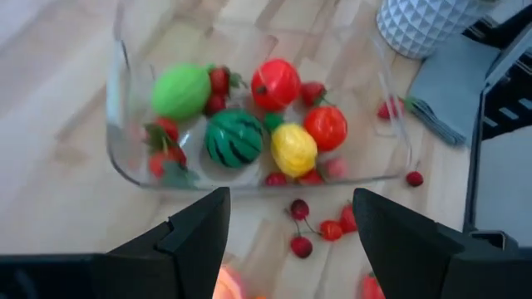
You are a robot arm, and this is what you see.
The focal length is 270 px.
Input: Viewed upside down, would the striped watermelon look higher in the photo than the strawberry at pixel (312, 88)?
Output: yes
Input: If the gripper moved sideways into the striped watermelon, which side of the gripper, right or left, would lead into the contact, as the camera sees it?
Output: left
